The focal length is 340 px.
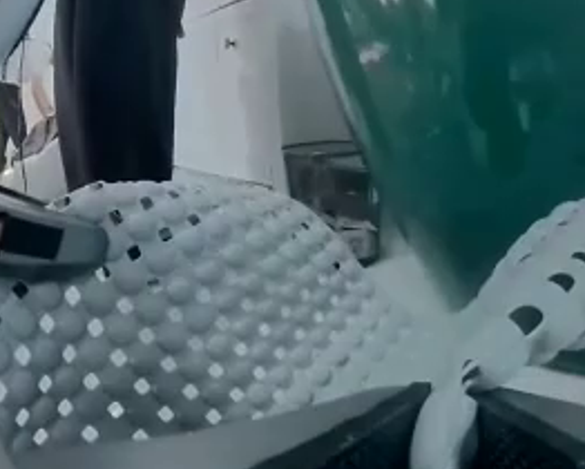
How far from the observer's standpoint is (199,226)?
1.033 feet

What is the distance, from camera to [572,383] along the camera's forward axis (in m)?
0.323

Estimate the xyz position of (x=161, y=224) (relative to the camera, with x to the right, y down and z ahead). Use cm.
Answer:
(-10.5, -0.7, 29.1)

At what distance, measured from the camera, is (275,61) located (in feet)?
2.629

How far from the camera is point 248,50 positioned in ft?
2.878

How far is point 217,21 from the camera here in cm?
95.7

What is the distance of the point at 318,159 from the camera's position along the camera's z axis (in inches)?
28.86

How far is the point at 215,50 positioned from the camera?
1003 mm

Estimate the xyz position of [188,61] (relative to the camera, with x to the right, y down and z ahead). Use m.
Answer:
(-0.387, -0.567, 1.160)

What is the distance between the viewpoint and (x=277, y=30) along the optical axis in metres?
0.772

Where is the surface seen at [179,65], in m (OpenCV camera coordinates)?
(-0.438, -0.579, 1.224)

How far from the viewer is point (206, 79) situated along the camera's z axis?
1086 mm
